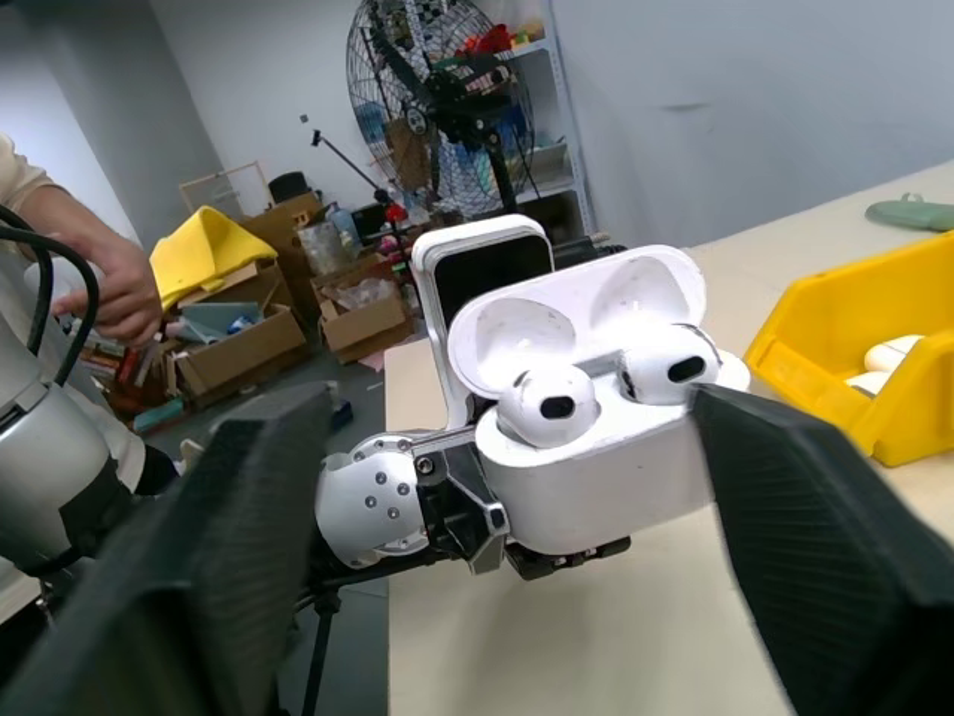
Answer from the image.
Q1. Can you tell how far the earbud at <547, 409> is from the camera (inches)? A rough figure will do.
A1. The earbud at <547, 409> is at a depth of 6 inches.

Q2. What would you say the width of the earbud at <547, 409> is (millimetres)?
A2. The width across the earbud at <547, 409> works out to 27 millimetres.

